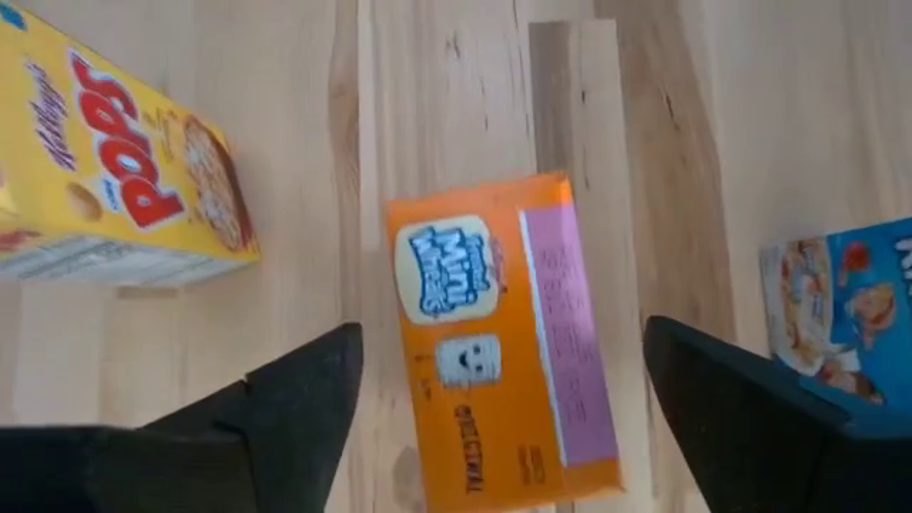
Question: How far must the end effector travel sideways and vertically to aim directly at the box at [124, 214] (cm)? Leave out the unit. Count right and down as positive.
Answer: [-12.0, -1.6]

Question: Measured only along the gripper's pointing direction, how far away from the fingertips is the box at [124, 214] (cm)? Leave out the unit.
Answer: 4.6

